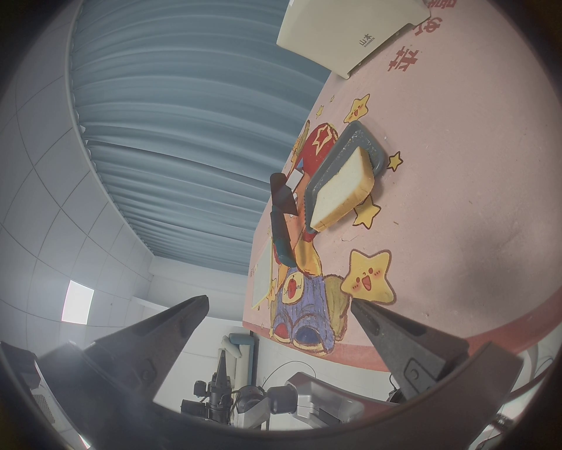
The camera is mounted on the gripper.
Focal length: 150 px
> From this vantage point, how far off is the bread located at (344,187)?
The depth is 5.7 inches.
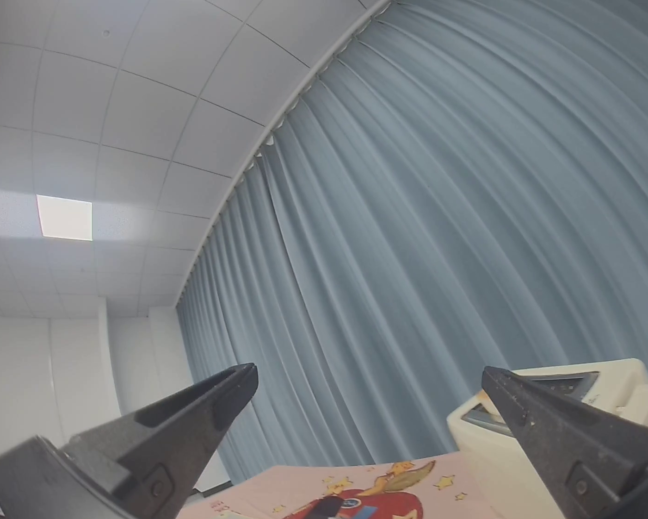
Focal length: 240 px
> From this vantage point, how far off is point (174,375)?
The depth is 122.8 inches.
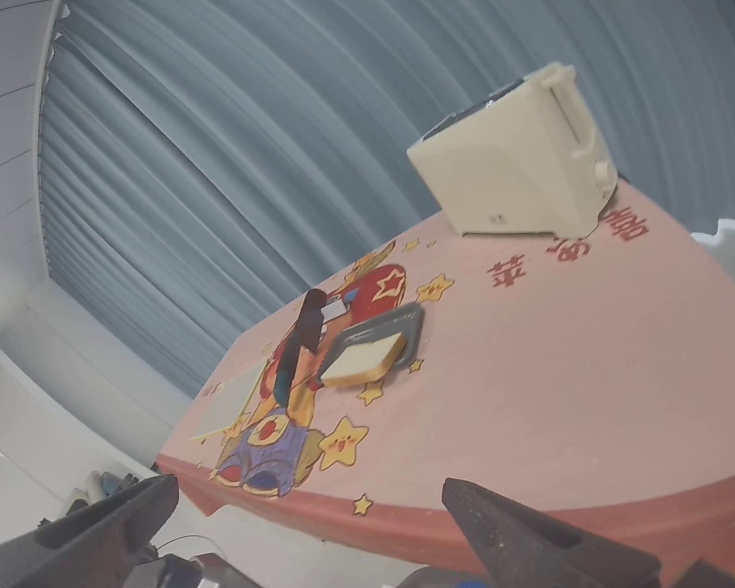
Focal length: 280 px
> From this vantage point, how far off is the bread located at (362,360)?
The depth is 12.4 inches.
